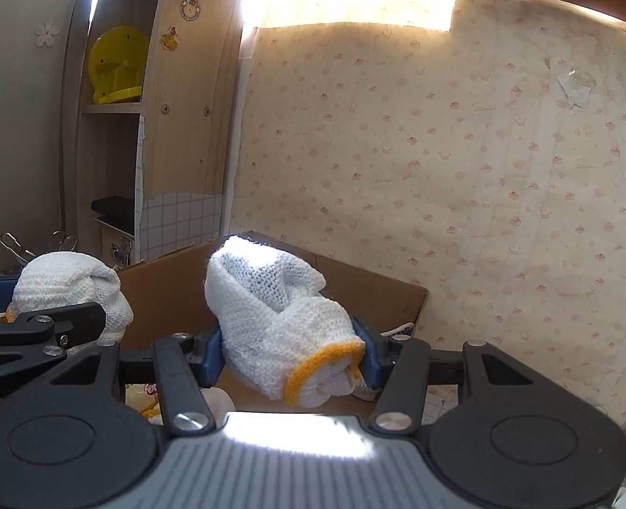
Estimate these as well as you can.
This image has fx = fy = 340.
Say whether the yellow cuff @ (321, 360) is located less than 8in from the camera that shot this. Write 1 for yes and 0 for no. If it isn't there, say "absent". Answer: 1
Say which is more distant from the camera: pixel (452, 484) or pixel (110, 178). Answer: pixel (110, 178)
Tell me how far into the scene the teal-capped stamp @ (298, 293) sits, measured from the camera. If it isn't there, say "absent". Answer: absent
What is the distance between the camera and pixel (389, 349)? Answer: around 4in
